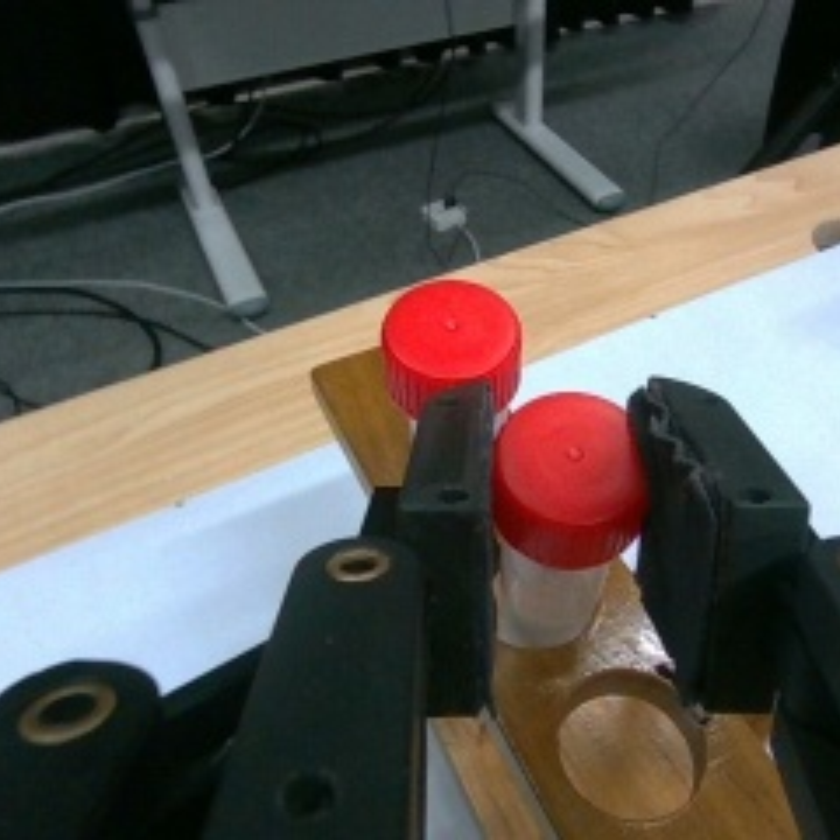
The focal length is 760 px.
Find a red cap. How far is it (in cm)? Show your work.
Pixel: (565, 470)
Endpoints: (570, 393), (570, 568)
Size in pixels = 568 - 393 = 175 px
Real size: about 2.0 cm
Depth = focal length * real size / size in pixels = 760 * 2.0 / 175 = 8.7 cm
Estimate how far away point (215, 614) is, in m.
0.228
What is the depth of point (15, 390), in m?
1.193
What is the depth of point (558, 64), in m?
2.066
